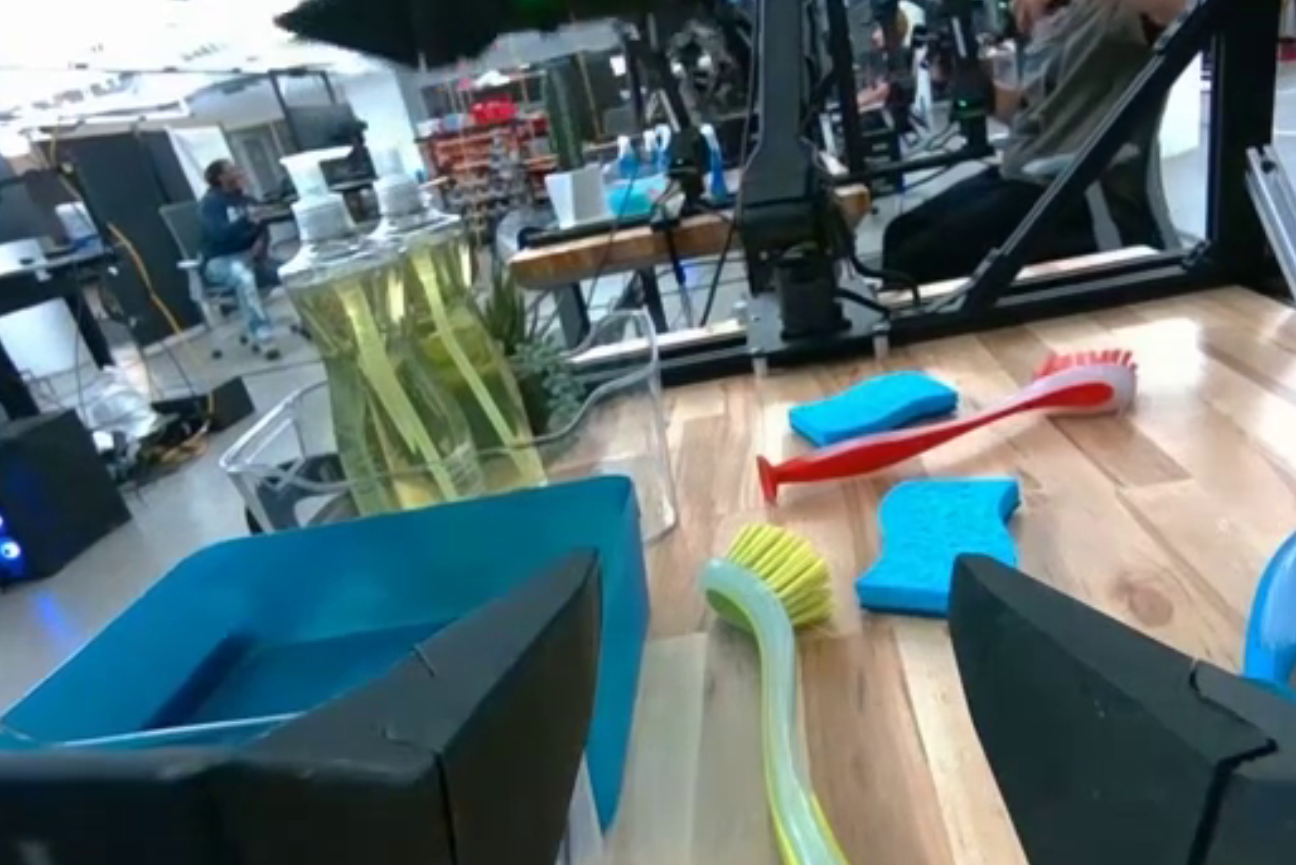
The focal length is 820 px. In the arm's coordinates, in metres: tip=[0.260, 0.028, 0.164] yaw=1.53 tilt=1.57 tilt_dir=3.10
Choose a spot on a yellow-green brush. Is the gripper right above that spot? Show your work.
Yellow-green brush: at (772, 725)
Where the gripper would land: below the picture
Error right in the picture ≈ -0.022 m
Error up in the picture ≈ 0.172 m
Picture right, in the arm's axes = (cos(yaw), sin(yaw)) = (cos(1.53), sin(1.53)) = (0.041, 0.999)
Picture up, in the arm's axes = (-sin(yaw), cos(yaw)) = (-0.999, 0.041)
Move = error right × picture right + error up × picture up = -0.022 × (0.041, 0.999) + 0.172 × (-0.999, 0.041) = (-0.173, -0.015) m
Target = tip + move = (0.260, 0.028) + (-0.173, -0.015) = (0.087, 0.013) m
Length of the move = √((-0.173)² + (-0.015)²) = 0.174 m
Lined up (within 0.02 m)? 0.174 ≥ 0.02, so no
